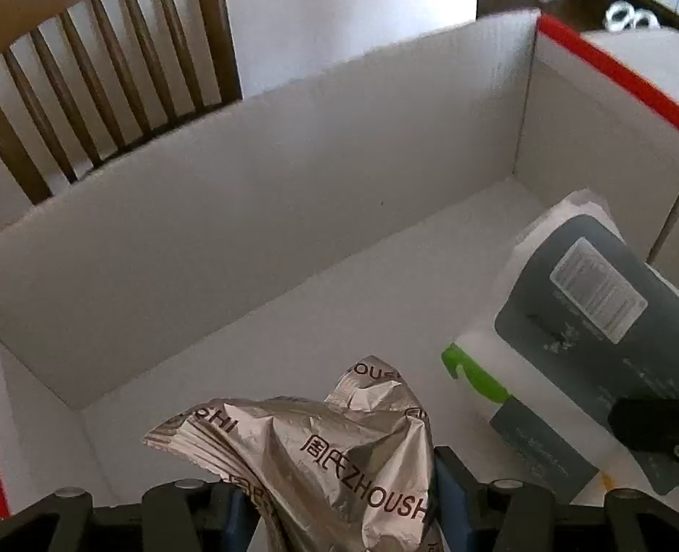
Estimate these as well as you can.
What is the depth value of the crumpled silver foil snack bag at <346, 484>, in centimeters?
Somewhere near 12.6 centimeters.
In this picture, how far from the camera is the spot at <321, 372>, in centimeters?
The camera is 23.7 centimeters from the spot at <321, 372>.
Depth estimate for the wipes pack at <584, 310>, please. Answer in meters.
The camera is 0.154 meters from the wipes pack at <584, 310>.
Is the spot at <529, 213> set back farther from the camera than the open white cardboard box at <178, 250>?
Yes
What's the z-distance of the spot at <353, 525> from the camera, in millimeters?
It's 119 millimeters away.
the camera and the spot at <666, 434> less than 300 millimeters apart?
Yes
